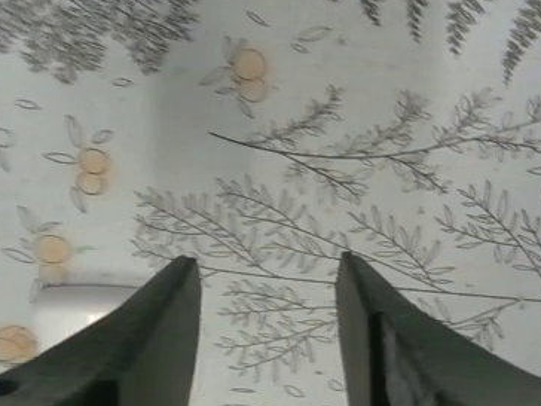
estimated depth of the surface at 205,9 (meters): 0.194
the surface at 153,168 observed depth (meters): 0.211
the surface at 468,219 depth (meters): 0.209
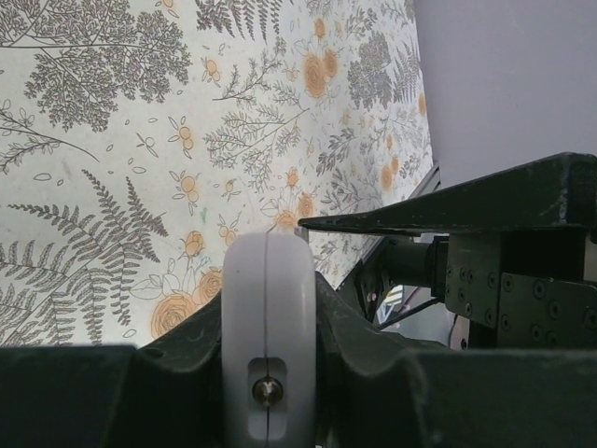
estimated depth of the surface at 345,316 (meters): 0.099
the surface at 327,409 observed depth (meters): 0.082
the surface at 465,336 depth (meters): 0.199
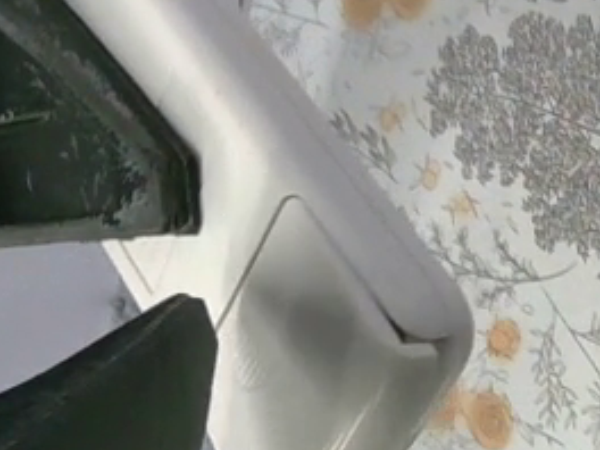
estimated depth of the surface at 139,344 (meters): 0.123
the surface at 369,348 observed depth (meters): 0.137
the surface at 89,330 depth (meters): 0.812
